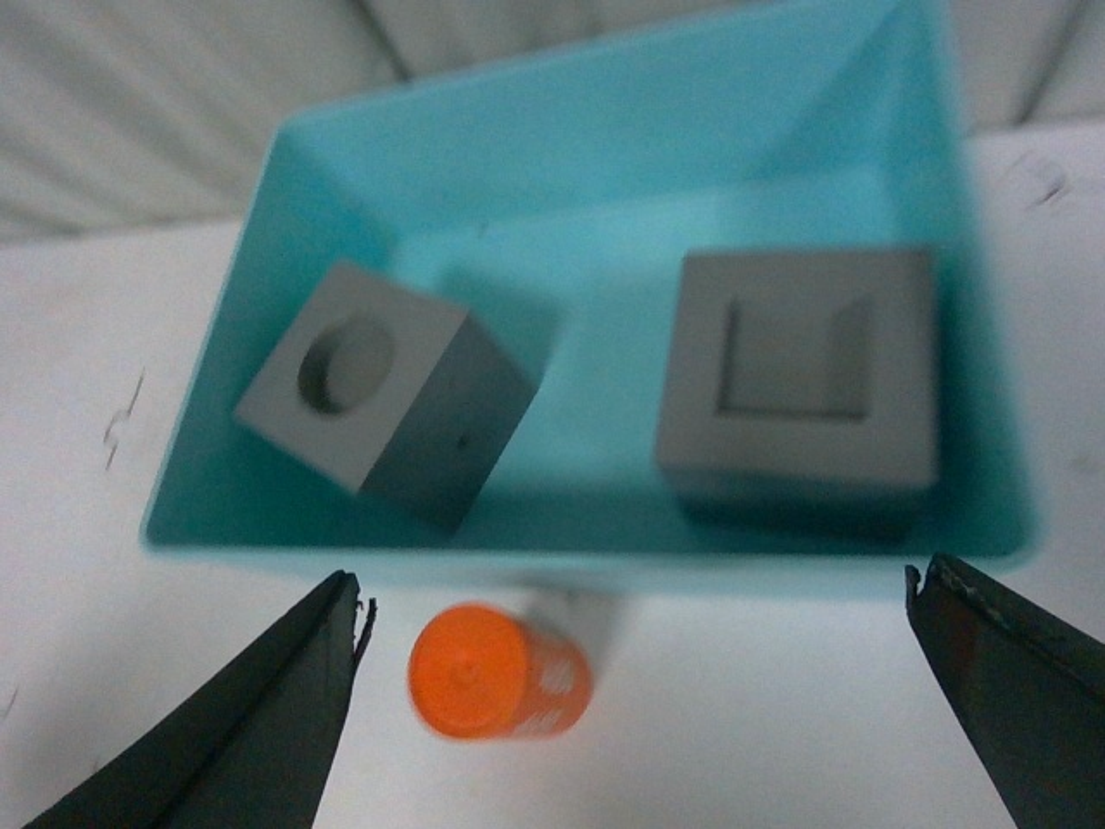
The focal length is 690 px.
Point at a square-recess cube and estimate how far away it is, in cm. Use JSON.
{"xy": [800, 405], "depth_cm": 24.4}
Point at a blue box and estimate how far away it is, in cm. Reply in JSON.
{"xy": [543, 189], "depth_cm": 39.1}
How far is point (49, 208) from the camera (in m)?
0.542
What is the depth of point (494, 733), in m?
0.229
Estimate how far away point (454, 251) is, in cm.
42.7
